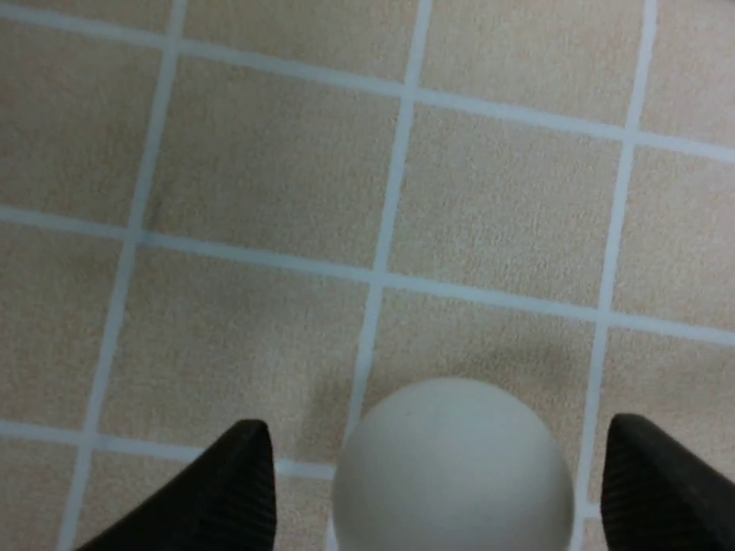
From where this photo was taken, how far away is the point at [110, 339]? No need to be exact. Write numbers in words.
Thirteen centimetres

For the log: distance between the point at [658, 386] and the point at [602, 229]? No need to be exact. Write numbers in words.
Three centimetres

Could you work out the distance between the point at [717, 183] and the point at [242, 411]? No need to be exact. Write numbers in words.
Eleven centimetres

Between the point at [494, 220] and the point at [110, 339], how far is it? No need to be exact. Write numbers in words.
Eight centimetres

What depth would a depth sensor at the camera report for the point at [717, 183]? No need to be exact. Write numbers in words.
Fourteen centimetres

